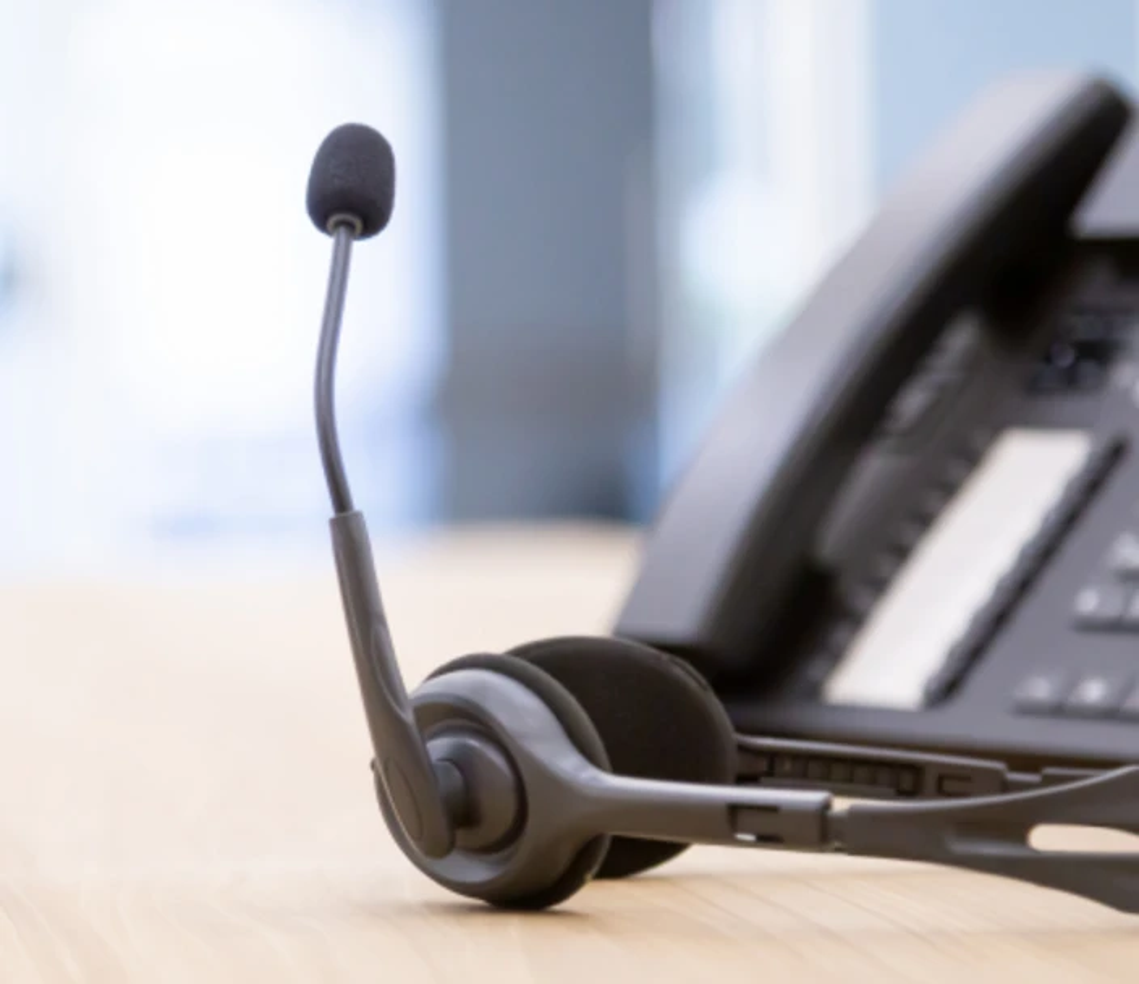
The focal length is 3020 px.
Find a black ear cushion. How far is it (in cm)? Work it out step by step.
Location: (581, 743)
Edge pixels: (523, 662), (581, 886)
Size in pixels = √((581 - 523)² + (886 - 662)²) = 231 px
Real size ≈ 4.5 cm
Depth = focal length × real size / size in pixels = 3020 × 4.5 / 231 = 58.8 cm
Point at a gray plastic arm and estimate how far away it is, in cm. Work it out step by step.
Location: (389, 696)
Edge pixels: (340, 515), (431, 855)
Size in pixels = √((431 - 340)² + (855 - 515)²) = 352 px
Real size ≈ 6.6 cm
Depth = focal length × real size / size in pixels = 3020 × 6.6 / 352 = 56.6 cm
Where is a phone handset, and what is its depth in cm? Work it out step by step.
Location: (858, 361)
Edge pixels: (649, 643), (1076, 75)
Size in pixels = √((1076 - 649)² + (643 - 75)²) = 711 px
Real size ≈ 20.1 cm
Depth = focal length × real size / size in pixels = 3020 × 20.1 / 711 = 85.4 cm
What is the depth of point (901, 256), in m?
0.882
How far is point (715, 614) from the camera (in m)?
0.776
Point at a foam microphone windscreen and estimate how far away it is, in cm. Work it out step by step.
Location: (353, 178)
Edge pixels: (358, 123), (359, 237)
Size in pixels = √((359 - 358)² + (237 - 123)²) = 114 px
Real size ≈ 2.2 cm
Depth = focal length × real size / size in pixels = 3020 × 2.2 / 114 = 58.3 cm
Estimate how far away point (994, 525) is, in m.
0.771
